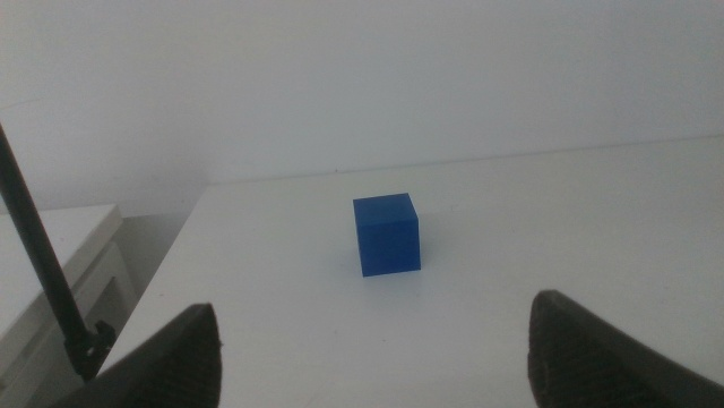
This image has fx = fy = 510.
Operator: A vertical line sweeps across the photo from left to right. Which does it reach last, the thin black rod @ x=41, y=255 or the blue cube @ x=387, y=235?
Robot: the blue cube
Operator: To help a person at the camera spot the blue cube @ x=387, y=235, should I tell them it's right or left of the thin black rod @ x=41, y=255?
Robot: right
